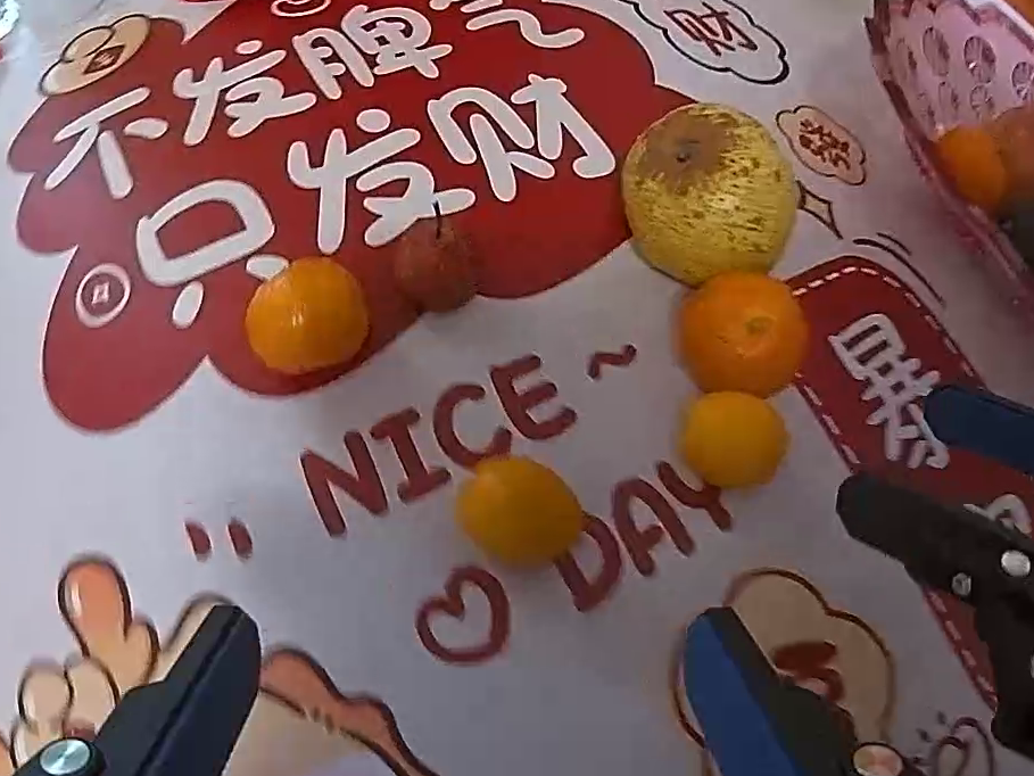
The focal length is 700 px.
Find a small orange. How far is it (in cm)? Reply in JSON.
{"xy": [736, 439], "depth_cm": 20.6}
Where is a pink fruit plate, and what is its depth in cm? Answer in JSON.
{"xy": [951, 64], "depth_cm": 28.5}
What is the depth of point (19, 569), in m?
0.21
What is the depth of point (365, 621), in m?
0.21
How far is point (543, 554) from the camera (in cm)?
20.4
